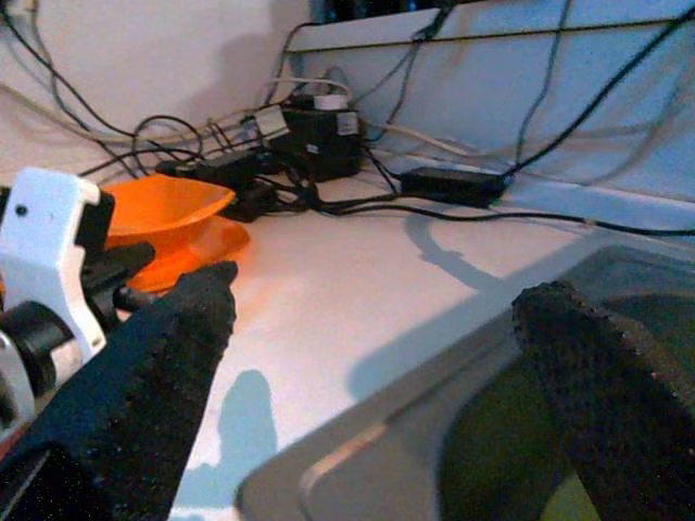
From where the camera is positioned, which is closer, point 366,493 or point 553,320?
point 553,320

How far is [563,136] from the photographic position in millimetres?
404

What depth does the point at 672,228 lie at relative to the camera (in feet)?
1.363

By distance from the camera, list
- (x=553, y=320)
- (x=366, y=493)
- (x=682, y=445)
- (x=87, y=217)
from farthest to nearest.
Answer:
1. (x=87, y=217)
2. (x=366, y=493)
3. (x=553, y=320)
4. (x=682, y=445)

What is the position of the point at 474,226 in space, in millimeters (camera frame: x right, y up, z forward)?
(139, 33, 480)

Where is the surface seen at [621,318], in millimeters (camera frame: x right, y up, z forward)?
(48, -11, 76)

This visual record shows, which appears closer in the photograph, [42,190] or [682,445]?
[682,445]

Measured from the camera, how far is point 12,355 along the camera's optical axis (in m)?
0.200

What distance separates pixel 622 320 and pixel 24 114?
2.439 ft

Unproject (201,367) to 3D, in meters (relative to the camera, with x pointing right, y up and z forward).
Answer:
(-0.027, -0.021, 0.082)

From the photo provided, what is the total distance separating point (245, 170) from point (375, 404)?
15.07 inches

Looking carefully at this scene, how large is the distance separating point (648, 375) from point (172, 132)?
768mm

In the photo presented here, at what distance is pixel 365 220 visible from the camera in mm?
514

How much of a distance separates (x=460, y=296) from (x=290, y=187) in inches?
12.23

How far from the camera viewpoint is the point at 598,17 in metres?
0.400

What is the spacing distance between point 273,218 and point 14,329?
0.351 metres

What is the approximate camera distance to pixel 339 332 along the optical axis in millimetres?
305

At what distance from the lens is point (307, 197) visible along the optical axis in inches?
21.88

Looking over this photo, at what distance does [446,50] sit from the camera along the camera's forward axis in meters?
0.549

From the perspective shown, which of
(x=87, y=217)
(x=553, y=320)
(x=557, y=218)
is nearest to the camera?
(x=553, y=320)

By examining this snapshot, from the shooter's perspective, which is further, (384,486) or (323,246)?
(323,246)

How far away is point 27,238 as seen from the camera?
21.5 cm

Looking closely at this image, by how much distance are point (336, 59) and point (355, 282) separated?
0.509 meters
